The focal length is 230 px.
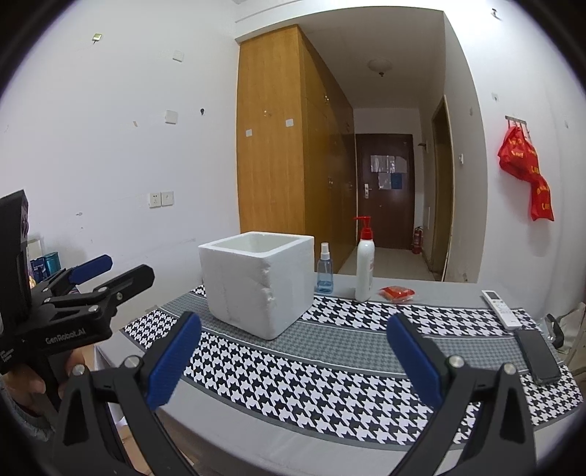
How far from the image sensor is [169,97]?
1.009 meters

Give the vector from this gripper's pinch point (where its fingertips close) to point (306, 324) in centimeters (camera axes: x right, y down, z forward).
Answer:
(2.4, 11.5, 30.3)

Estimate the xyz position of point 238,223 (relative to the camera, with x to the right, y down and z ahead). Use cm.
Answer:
(-46.0, -21.8, 184.4)

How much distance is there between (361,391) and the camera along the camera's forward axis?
252mm

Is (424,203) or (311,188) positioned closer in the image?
(311,188)

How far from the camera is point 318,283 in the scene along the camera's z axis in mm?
572

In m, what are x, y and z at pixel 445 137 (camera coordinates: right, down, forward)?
(1.869, -1.373, 2.025)

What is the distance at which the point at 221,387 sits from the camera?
26.6 cm

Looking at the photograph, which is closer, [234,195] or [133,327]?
[133,327]

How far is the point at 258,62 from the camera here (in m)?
1.411

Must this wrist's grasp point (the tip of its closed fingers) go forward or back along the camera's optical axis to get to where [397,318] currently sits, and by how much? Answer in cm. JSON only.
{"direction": "back", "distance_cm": 3.2}

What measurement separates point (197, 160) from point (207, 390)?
4.749 feet

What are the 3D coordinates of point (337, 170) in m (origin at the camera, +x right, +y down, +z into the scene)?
(0.500, -0.901, 2.431)

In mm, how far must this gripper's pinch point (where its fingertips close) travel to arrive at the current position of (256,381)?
226

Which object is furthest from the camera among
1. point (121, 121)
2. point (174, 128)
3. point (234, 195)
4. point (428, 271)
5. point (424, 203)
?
point (424, 203)

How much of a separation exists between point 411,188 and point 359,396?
386.9 cm

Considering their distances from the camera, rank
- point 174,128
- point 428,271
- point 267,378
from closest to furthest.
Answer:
1. point 267,378
2. point 174,128
3. point 428,271

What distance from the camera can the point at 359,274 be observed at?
0.498 m

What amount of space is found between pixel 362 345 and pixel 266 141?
1.612 m

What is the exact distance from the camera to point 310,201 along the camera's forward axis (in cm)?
170.0

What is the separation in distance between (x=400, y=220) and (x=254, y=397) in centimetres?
388.8

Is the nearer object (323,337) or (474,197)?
(323,337)

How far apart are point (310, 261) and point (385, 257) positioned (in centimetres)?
308.5

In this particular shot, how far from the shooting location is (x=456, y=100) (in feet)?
3.853

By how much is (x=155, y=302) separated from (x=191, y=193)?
0.732 metres

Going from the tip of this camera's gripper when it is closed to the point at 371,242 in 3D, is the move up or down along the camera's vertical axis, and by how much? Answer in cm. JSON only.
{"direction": "up", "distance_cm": 5.1}

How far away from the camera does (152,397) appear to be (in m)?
0.055
